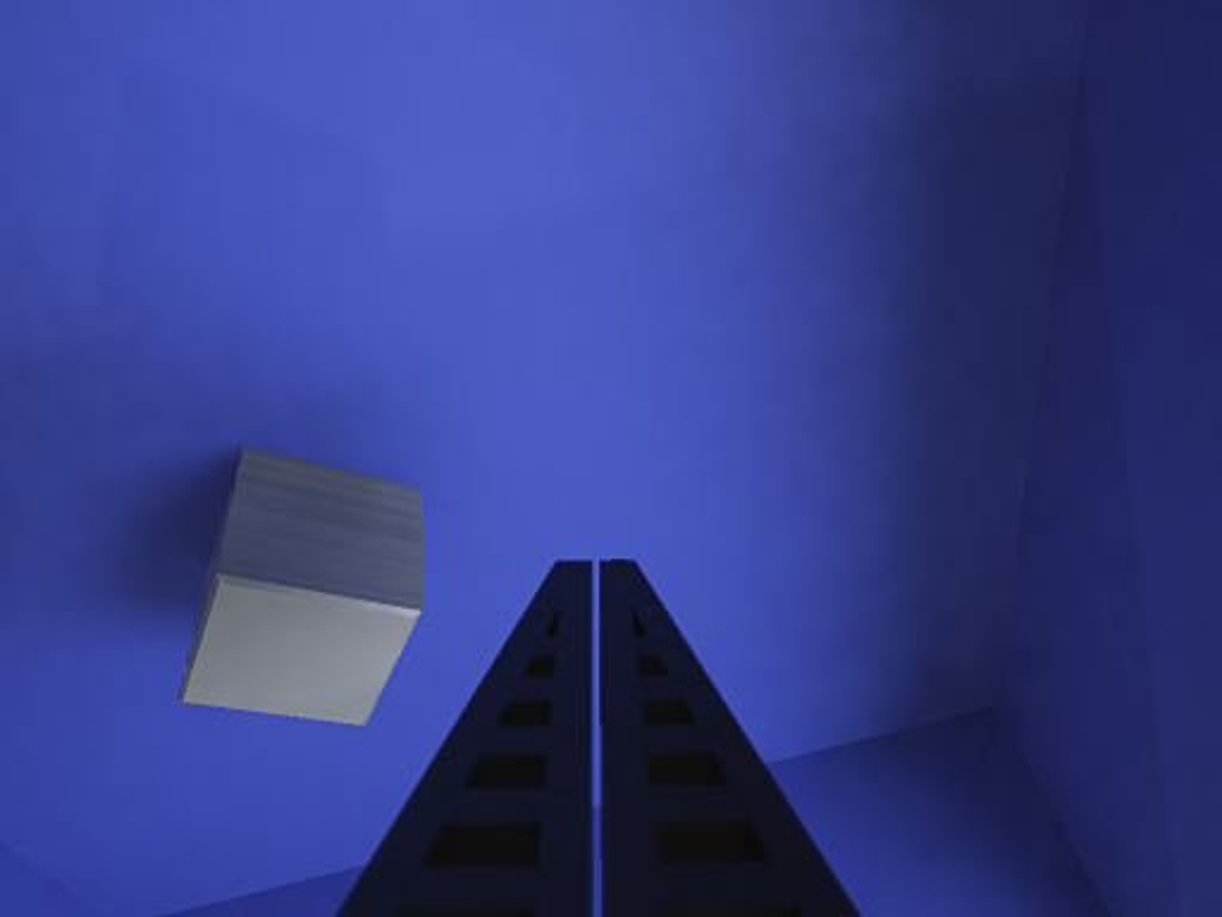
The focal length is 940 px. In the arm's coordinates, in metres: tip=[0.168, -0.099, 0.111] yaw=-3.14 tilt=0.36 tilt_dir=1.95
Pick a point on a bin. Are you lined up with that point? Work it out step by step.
Bin: pixel (647, 359)
Spot straight below the gripper: (551, 362)
Error right in the picture ≈ 0.016 m
Error up in the picture ≈ -0.001 m
Picture right, in the arm's axes = (cos(yaw), sin(yaw)) = (cos(-3.14), sin(-3.14)) = (-1.000, -0.002)
Picture up, in the arm's axes = (-sin(yaw), cos(yaw)) = (0.002, -1.000)
Move = error right * picture right + error up * picture up = 0.016 * (-1.000, -0.002) + (-0.001) * (0.002, -1.000) = (-0.016, 0.001) m
Goal = tip + move = (0.168, -0.099) + (-0.016, 0.001) = (0.152, -0.098) m
Length of the move = sqrt((-0.016)^2 + 0.001^2) = 0.016 m
Lined up (within 0.02 m)? 0.016 < 0.02, so yes
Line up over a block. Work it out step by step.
Block: pixel (306, 591)
Spot straight below the gripper: (551, 362)
Error right in the picture ≈ -0.040 m
Error up in the picture ≈ -0.017 m
Picture right, in the arm's axes = (cos(yaw), sin(yaw)) = (cos(-3.14), sin(-3.14)) = (-1.000, -0.002)
Picture up, in the arm's axes = (-sin(yaw), cos(yaw)) = (0.002, -1.000)
Move = error right * picture right + error up * picture up = -0.040 * (-1.000, -0.002) + (-0.017) * (0.002, -1.000) = (0.040, 0.017) m
Goal = tip + move = (0.168, -0.099) + (0.040, 0.017) = (0.208, -0.082) m
Length of the move = sqrt(0.040^2 + 0.017^2) = 0.043 m
Lined up to begin with (within 0.02 m)? 0.043 >= 0.02, so no
